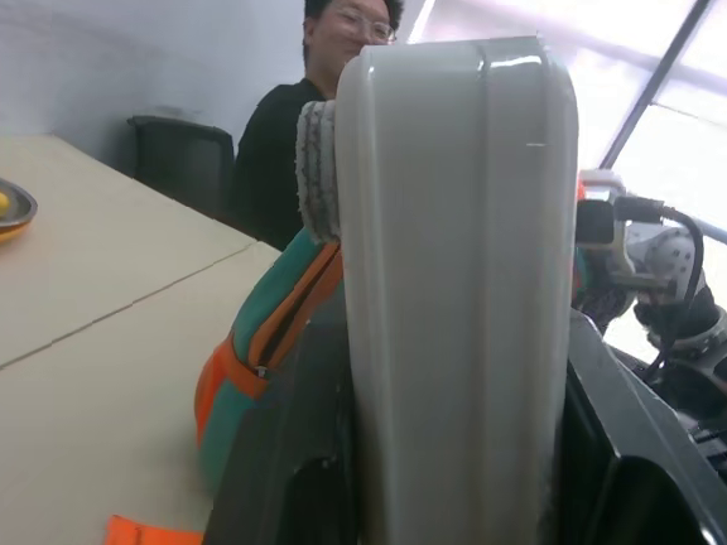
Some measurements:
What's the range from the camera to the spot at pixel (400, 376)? around 5.9cm
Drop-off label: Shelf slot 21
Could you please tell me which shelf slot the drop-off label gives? The label gives shelf slot 21.
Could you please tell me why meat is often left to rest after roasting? Resting helps the meat keep more of its juices when it is cut.
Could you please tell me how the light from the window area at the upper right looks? Very bright and overexposed
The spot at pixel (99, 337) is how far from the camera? around 42.4cm
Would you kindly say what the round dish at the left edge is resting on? The pale tabletop
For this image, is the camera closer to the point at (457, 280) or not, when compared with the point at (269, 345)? yes
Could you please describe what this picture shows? A large white object with a ridged cap-like part is between dark gripper fingers beside a pale table, with a teal and orange zipped item, a seated person in glasses and some robotic equipment behind it.
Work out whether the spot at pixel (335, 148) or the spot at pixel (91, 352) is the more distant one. the spot at pixel (91, 352)
